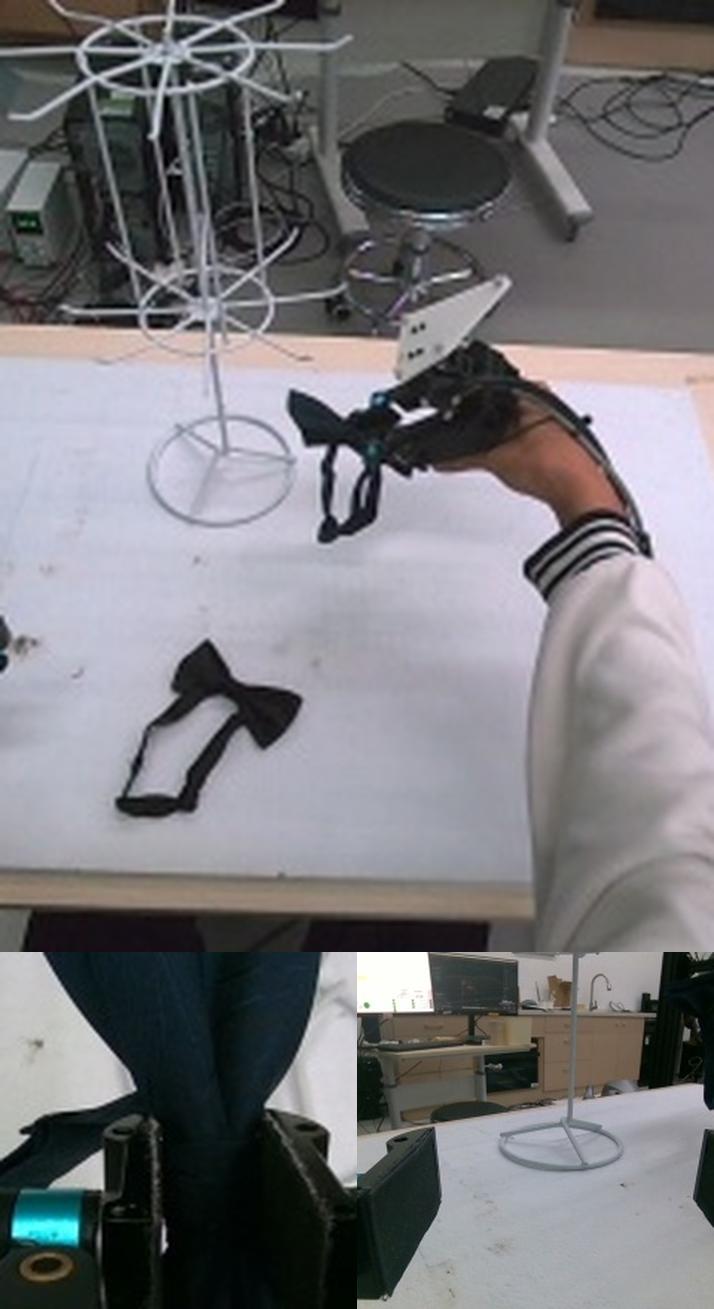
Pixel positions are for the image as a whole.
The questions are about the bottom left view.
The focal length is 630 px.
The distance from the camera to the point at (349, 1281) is 0.08 metres.
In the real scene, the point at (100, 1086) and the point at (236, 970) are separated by 0.19 metres, point to point.
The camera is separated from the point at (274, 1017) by 0.09 metres.
